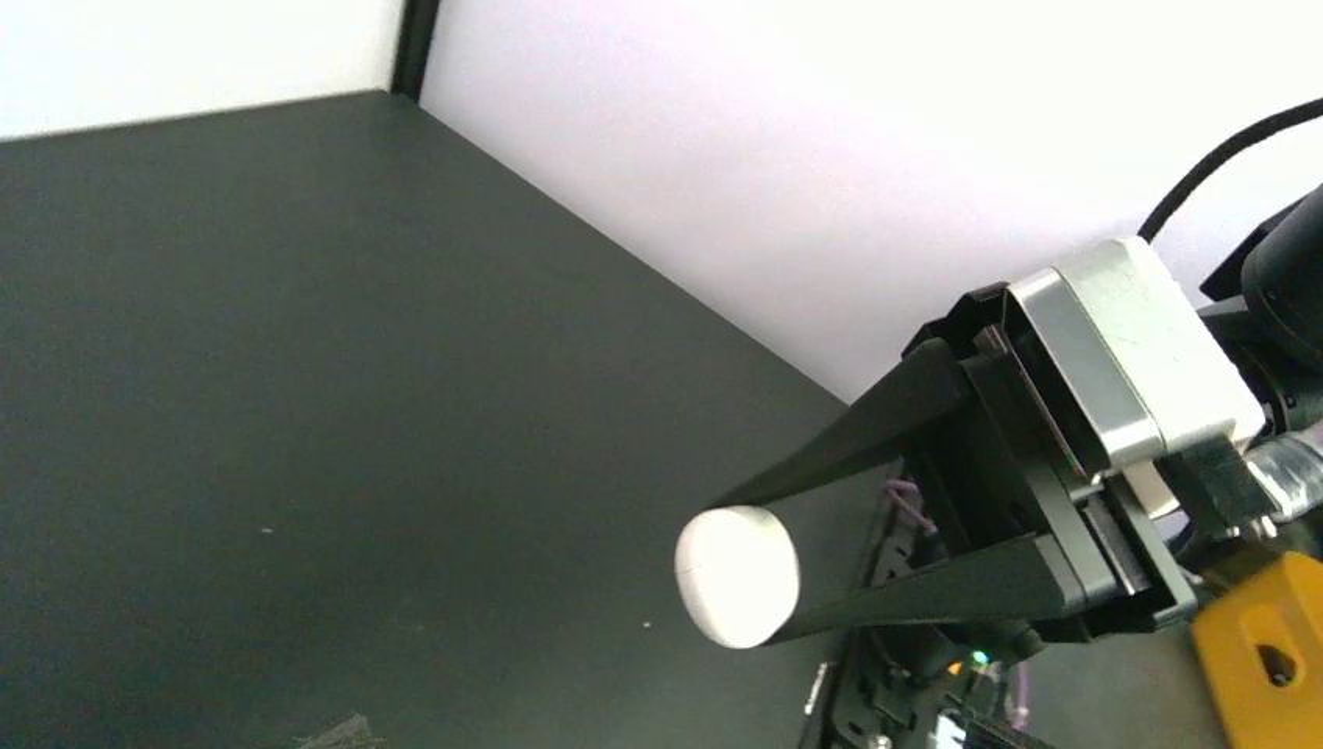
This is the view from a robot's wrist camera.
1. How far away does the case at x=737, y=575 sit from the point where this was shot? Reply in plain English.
From the viewpoint of this photo, the case at x=737, y=575 is 19.7 centimeters away.
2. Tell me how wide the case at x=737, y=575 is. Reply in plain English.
The span of the case at x=737, y=575 from edge to edge is 3.8 centimeters.
